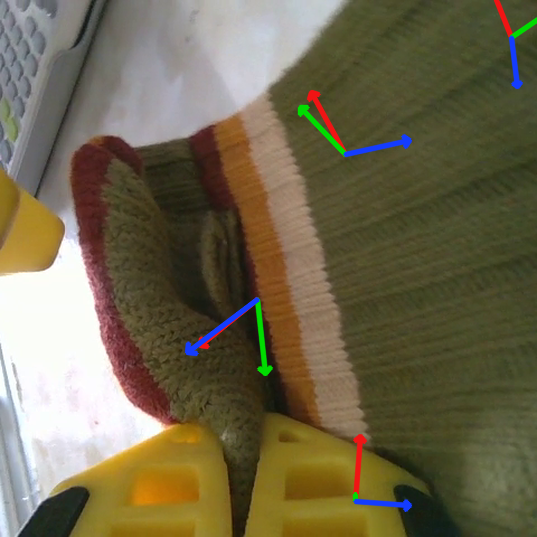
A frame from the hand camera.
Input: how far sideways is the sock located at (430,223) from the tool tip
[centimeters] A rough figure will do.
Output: 3 cm to the right to line up with the sock located at (430,223).
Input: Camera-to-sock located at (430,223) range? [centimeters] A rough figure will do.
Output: The camera is 7 cm from the sock located at (430,223).
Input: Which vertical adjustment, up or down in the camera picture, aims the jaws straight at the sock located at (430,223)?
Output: Up, in the image.
